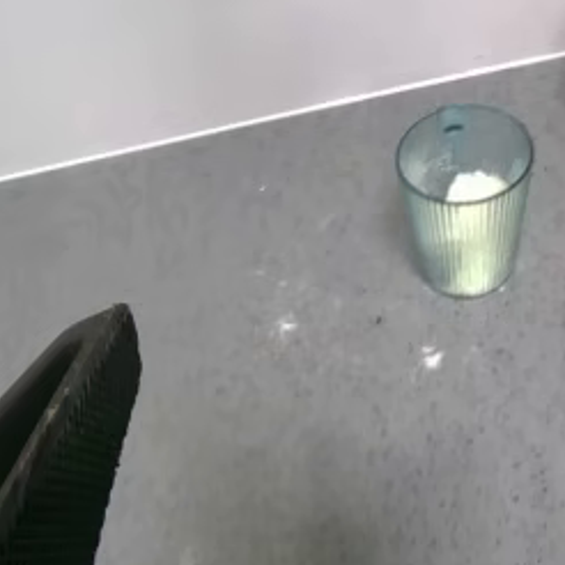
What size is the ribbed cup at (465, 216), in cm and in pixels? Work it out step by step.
Real span ≈ 12.6 cm
Opposite edges: (465, 106), (465, 297)
Apparent span = 297 - 106 = 191 px
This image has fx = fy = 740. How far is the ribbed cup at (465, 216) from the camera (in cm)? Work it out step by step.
Depth = focal length * real span / apparent span = 740 * 12.6 / 191 = 48.8 cm
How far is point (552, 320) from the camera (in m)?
0.51
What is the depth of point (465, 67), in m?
0.64
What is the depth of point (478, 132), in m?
0.48
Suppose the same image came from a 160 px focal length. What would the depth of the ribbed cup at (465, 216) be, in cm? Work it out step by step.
Depth = focal length * real span / apparent span = 160 * 12.6 / 191 = 10.6 cm
